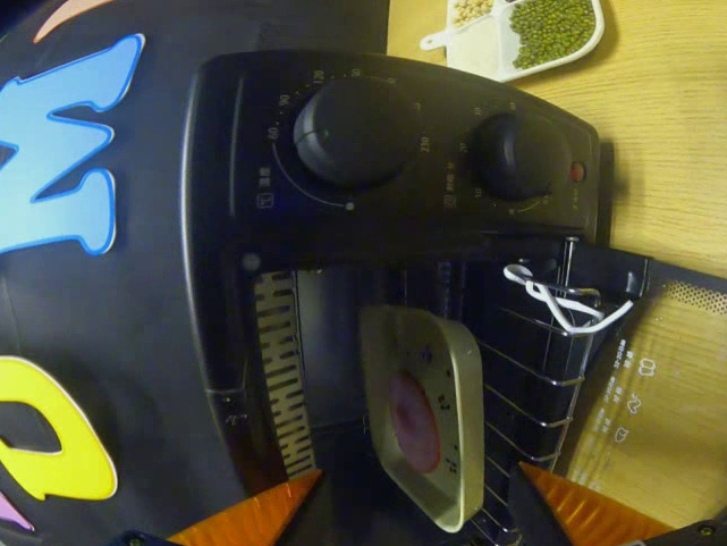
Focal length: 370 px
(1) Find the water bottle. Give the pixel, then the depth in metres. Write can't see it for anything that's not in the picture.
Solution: can't see it
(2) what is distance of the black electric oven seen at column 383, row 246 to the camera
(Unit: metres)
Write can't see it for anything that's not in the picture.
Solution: 0.115
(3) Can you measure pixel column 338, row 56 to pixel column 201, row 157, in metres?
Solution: 0.058
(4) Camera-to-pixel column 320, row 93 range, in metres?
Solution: 0.095
